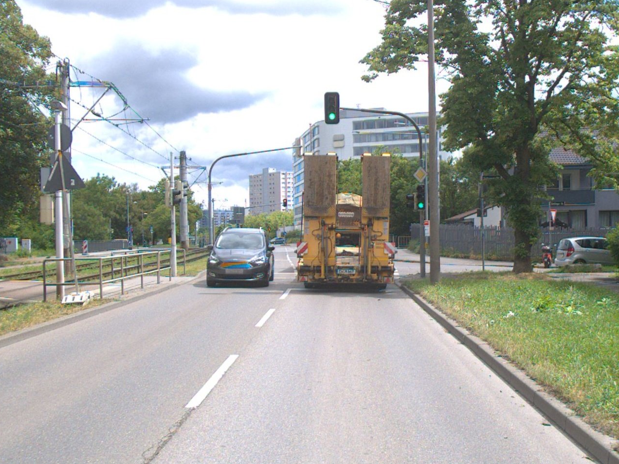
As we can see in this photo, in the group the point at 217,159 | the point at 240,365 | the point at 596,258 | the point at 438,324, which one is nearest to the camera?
the point at 240,365

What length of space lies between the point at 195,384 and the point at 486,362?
365 centimetres

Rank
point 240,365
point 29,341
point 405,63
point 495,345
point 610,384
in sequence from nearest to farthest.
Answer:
point 610,384
point 240,365
point 495,345
point 29,341
point 405,63

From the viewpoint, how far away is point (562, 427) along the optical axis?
247 inches

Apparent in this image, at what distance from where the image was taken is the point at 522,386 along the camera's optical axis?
25.8ft

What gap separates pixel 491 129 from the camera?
2553cm

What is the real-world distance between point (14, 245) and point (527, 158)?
5035 centimetres

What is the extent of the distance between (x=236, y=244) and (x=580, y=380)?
18.9 m

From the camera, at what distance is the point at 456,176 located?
72.6 meters

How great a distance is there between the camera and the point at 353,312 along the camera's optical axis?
15661 mm

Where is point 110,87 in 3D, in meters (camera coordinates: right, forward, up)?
(-7.81, 31.42, 5.42)

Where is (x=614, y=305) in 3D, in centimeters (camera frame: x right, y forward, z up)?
(470, 1186, -108)

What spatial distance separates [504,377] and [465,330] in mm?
3160

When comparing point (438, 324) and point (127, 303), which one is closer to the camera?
point (438, 324)

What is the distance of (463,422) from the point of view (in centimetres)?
651

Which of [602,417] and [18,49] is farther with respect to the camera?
[18,49]

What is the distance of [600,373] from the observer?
7232mm

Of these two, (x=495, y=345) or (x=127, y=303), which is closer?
(x=495, y=345)

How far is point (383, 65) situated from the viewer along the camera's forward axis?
22108 millimetres

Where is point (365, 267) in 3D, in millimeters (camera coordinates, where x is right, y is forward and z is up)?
(1435, 20107, -872)

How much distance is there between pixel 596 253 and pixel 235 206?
43916mm

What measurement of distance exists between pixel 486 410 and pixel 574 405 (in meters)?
0.79

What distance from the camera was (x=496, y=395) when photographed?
25.1 ft
